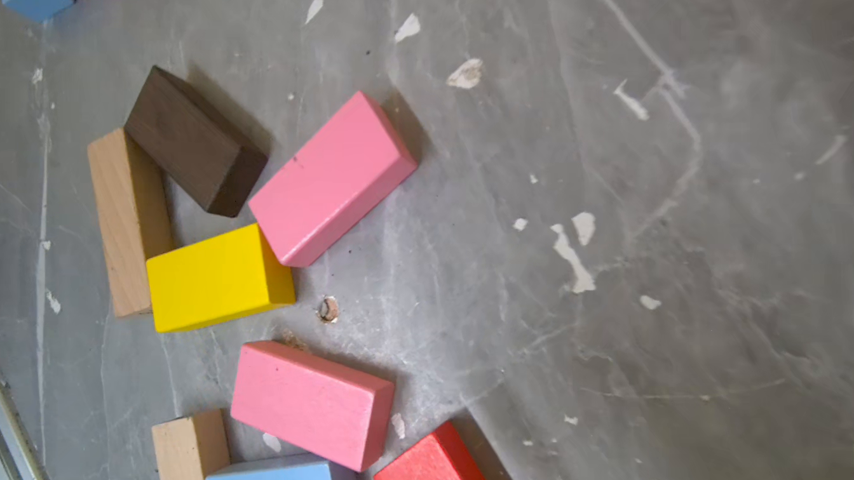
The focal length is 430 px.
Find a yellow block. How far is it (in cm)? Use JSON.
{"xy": [223, 279], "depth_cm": 17.3}
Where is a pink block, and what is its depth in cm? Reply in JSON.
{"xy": [354, 160], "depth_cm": 15.4}
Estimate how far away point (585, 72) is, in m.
0.144
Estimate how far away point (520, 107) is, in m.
0.150
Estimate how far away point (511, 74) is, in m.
0.152
